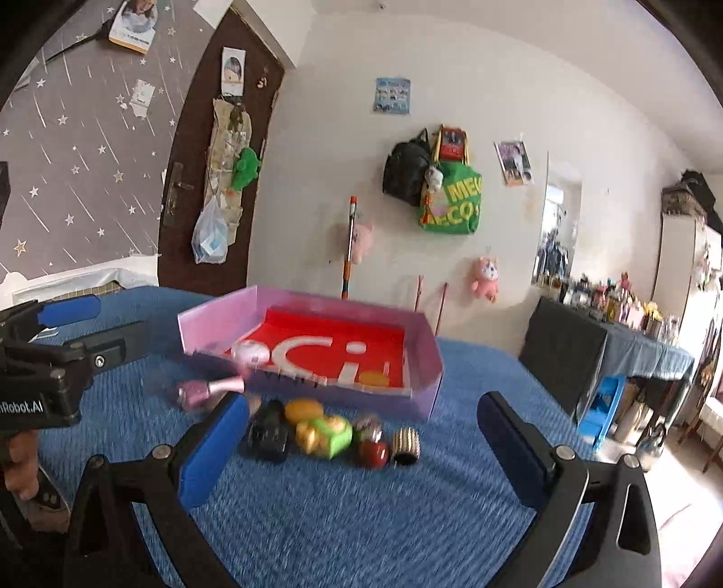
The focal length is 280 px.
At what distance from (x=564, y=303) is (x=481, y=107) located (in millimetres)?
1272

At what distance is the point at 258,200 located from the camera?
1510 mm

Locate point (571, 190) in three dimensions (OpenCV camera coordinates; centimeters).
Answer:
(133.7, -79.0, 125.8)

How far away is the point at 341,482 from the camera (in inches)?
7.52

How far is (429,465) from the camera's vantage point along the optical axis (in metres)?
0.217

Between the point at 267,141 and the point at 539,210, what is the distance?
171.1 centimetres

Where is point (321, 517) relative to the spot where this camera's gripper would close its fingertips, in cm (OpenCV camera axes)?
(-3.0, 10.6, 2.5)

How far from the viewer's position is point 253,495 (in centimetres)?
16.1

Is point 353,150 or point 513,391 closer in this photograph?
point 513,391

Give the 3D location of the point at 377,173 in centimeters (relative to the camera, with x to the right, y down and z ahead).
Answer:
(8.3, -78.1, 139.5)

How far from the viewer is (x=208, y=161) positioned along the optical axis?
95.0 centimetres

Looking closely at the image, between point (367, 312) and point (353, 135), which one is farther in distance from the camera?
point (353, 135)

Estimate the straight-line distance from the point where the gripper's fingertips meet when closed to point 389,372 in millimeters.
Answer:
258

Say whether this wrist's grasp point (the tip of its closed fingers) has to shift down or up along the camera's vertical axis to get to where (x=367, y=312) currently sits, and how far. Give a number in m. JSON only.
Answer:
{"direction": "up", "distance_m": 0.040}

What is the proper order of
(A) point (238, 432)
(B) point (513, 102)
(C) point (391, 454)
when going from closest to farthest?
(A) point (238, 432) → (C) point (391, 454) → (B) point (513, 102)

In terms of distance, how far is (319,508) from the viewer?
0.162 metres

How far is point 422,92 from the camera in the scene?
1.224 metres

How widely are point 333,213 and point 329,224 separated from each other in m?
0.069

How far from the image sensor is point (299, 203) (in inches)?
58.60

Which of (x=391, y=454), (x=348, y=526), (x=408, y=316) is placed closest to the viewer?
(x=348, y=526)

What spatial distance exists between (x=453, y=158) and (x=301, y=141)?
876 millimetres

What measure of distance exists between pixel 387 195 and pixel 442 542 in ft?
4.988

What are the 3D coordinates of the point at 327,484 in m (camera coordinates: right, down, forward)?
(-0.027, 0.133, 0.186)

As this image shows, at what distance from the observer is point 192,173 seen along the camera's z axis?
0.895 m

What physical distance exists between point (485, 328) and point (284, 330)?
1.381m

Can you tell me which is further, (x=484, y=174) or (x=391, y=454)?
(x=484, y=174)

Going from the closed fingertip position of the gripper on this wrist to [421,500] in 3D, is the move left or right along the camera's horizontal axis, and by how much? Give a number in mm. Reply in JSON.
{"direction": "right", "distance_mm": 46}
